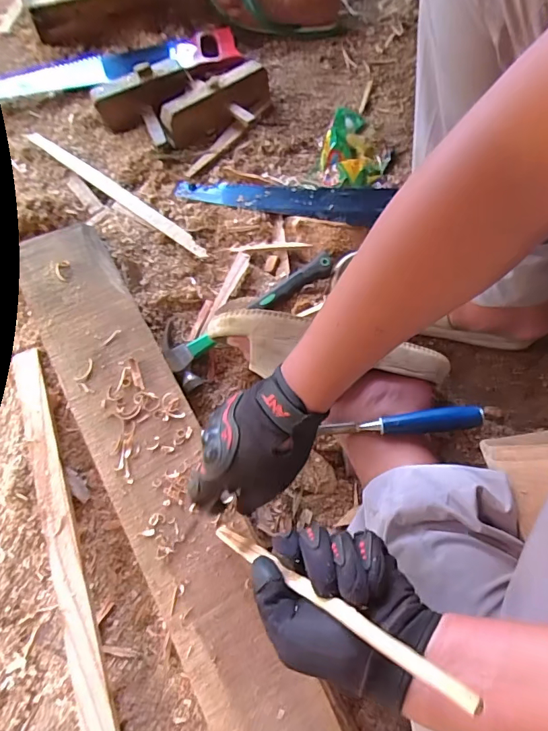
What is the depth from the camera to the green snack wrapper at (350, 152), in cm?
70.1
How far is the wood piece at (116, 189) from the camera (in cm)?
67.0
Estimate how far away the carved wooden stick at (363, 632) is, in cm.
34.3
